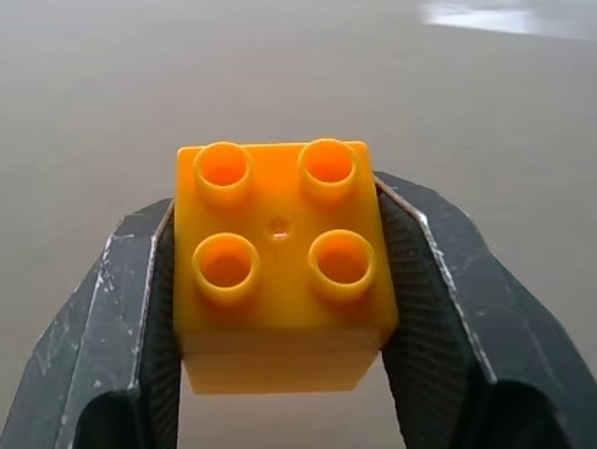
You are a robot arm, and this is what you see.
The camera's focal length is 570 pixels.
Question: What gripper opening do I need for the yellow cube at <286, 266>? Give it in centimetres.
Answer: 3.1 cm

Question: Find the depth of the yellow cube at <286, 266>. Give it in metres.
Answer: Somewhere near 0.082 m.

